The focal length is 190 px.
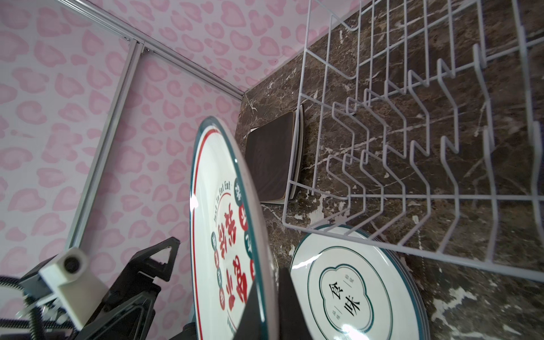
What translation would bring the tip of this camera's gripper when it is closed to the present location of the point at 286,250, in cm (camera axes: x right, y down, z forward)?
(3.6, 11.3, 32.3)

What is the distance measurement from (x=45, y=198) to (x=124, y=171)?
0.187m

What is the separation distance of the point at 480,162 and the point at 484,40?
0.144 meters

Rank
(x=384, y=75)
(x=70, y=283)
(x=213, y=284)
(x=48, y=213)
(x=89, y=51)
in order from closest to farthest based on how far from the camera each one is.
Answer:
1. (x=213, y=284)
2. (x=70, y=283)
3. (x=384, y=75)
4. (x=48, y=213)
5. (x=89, y=51)

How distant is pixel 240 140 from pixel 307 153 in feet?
1.206

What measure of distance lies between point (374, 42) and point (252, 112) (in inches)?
17.23

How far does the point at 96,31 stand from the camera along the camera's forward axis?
591 mm

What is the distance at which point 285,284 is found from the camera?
7.8 centimetres

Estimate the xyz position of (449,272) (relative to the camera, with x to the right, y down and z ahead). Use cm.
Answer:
(20.2, 10.7, 21.3)

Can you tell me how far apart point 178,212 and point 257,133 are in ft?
1.417

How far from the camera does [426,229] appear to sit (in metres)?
0.237

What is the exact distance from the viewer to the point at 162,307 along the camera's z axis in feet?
2.208

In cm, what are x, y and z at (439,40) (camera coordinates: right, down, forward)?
(24.5, -17.6, 27.4)

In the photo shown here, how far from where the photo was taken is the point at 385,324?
23.5cm

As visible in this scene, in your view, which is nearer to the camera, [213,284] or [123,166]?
[213,284]

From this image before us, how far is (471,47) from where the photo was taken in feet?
0.797

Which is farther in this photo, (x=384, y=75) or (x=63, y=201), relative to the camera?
(x=63, y=201)

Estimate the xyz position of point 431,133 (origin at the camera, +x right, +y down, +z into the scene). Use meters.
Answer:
(0.218, -0.048, 0.257)

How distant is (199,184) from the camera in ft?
0.632

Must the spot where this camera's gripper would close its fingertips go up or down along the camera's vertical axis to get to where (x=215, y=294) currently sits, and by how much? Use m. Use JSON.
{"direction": "down", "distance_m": 0.051}

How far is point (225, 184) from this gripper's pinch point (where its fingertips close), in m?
0.070

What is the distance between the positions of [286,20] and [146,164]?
61.4 cm

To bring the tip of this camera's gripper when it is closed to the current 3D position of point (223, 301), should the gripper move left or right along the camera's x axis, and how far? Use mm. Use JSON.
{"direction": "left", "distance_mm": 36}

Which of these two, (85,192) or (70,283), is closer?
(70,283)

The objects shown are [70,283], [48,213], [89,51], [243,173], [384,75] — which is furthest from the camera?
[89,51]

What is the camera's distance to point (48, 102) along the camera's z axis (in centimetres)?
53.1

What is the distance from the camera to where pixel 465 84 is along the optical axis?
0.785 feet
